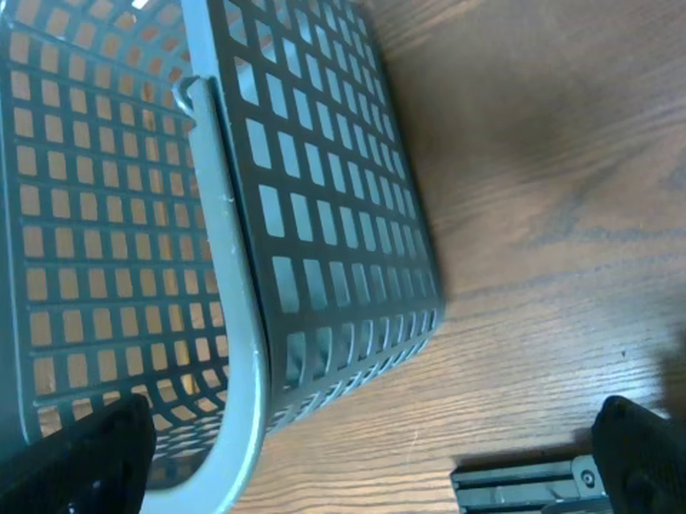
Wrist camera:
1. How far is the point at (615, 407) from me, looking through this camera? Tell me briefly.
Close to 8.5cm.
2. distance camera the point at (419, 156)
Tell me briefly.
Roughly 43.3cm from the viewpoint.
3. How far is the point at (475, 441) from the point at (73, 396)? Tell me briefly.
Just about 30.5cm.
